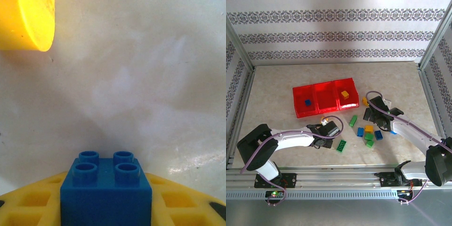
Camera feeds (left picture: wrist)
viewer distance to the blue lego @ (106, 193): 6 cm
measured depth of the point at (99, 86): 9 cm
depth reading for the point at (87, 201): 6 cm
estimated 3D distance, the point at (87, 201) to the point at (99, 86): 5 cm
distance from camera to the point at (84, 52): 9 cm
point-to-point distance the blue lego @ (106, 193)–the point at (84, 52): 6 cm
the point at (60, 43) observed depth: 9 cm
depth reading for the point at (202, 72): 9 cm
